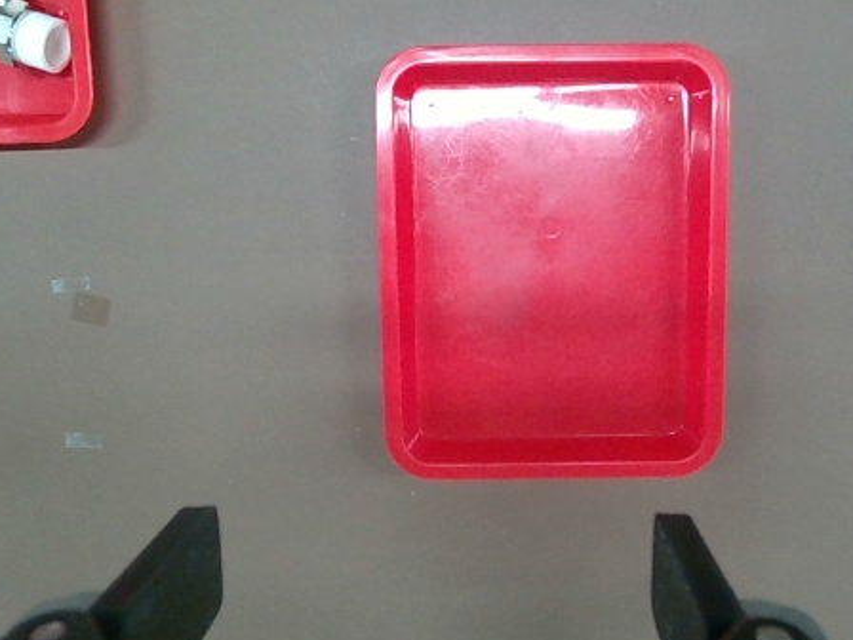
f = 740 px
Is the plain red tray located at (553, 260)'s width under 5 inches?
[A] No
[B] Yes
A
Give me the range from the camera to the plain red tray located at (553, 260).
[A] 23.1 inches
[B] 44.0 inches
A
